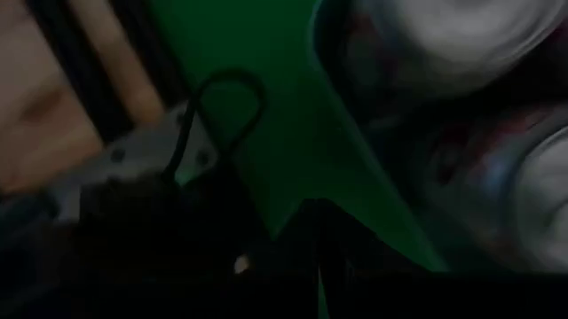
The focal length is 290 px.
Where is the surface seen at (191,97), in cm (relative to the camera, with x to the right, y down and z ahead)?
(-7.0, -4.8, 21.1)

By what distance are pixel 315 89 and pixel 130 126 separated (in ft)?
0.459

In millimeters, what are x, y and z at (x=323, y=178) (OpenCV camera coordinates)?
(29, 12, 221)

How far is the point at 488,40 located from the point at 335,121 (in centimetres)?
12.8

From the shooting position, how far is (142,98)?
0.212 metres

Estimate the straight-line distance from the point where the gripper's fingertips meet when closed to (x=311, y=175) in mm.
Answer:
113

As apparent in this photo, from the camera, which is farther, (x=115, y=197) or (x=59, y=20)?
(x=59, y=20)

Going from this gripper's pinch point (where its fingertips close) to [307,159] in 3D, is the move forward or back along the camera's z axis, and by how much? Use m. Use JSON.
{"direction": "forward", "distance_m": 0.111}

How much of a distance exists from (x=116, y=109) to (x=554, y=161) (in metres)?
0.244

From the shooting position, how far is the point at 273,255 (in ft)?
0.209

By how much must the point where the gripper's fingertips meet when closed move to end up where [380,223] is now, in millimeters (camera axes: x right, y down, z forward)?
(63, 28, 113)

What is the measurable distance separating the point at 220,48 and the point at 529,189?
0.661ft

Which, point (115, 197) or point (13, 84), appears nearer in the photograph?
point (115, 197)

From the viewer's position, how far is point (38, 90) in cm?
21.7

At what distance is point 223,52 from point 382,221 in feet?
0.581

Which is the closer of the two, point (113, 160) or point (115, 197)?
point (115, 197)

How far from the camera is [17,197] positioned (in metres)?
0.229

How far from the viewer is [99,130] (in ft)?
0.700

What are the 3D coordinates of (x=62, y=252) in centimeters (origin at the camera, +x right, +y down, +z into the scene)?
(-6.2, 2.5, 7.9)

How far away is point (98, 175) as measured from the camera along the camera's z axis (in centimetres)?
21.2

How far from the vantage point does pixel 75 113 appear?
215 mm

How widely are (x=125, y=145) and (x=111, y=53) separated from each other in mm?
69

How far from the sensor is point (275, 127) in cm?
21.9

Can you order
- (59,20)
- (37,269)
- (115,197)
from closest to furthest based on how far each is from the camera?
(37,269) < (115,197) < (59,20)

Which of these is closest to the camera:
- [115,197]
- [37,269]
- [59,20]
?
[37,269]

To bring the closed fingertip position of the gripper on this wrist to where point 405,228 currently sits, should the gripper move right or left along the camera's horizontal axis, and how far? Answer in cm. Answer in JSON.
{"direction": "right", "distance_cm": 8.2}

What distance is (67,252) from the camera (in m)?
0.080
